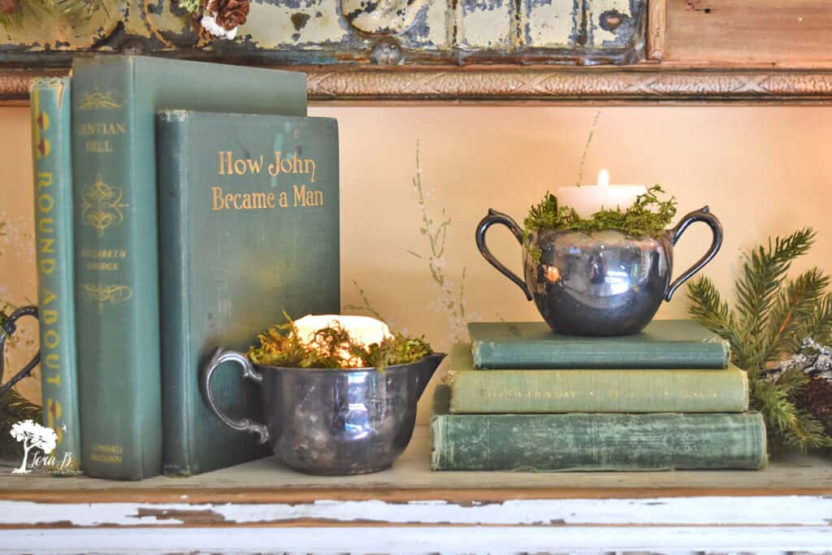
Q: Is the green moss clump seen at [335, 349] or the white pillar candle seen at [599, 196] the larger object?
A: The green moss clump
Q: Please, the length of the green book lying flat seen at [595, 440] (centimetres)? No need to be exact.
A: 18 centimeters
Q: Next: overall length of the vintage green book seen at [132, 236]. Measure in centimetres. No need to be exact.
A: 22 centimeters
